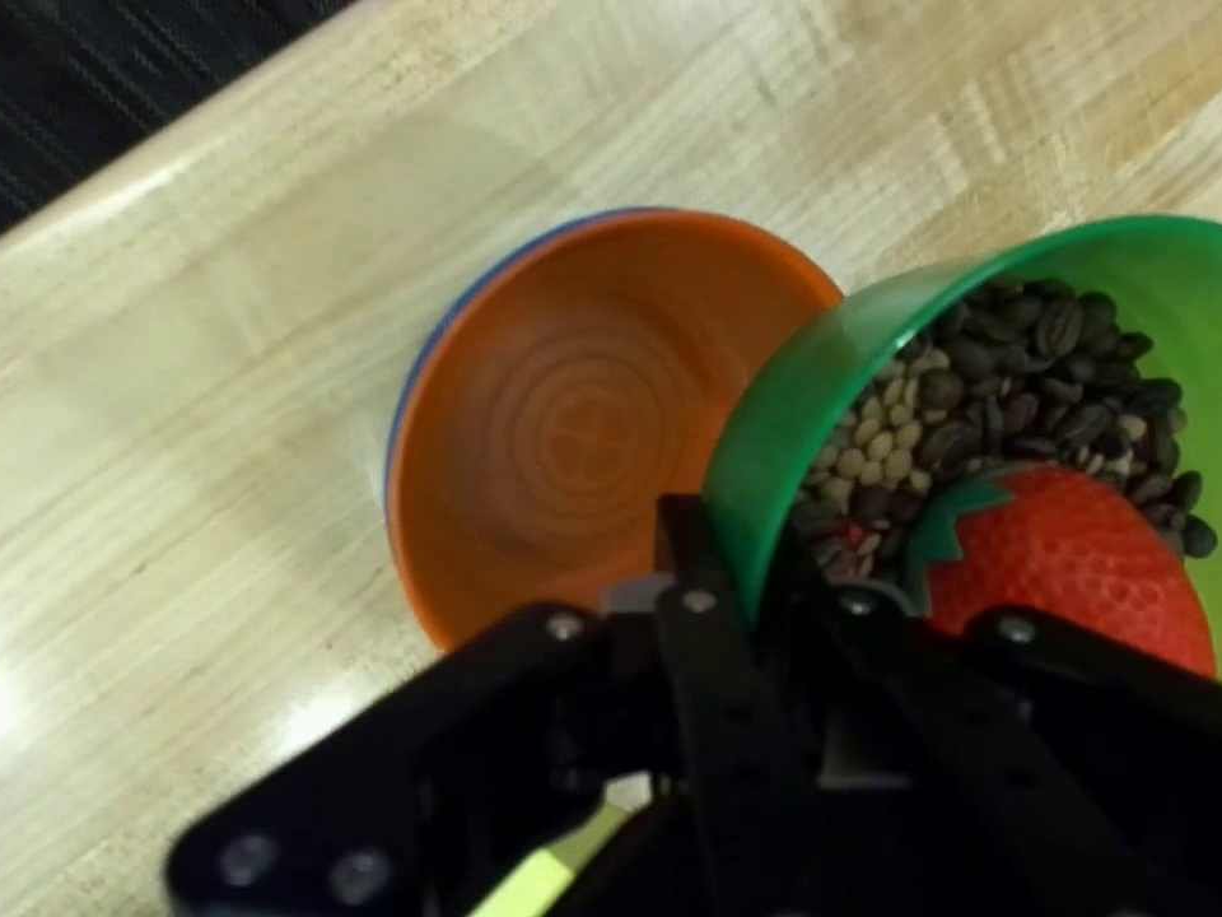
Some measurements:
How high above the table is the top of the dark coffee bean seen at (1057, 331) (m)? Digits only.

0.100

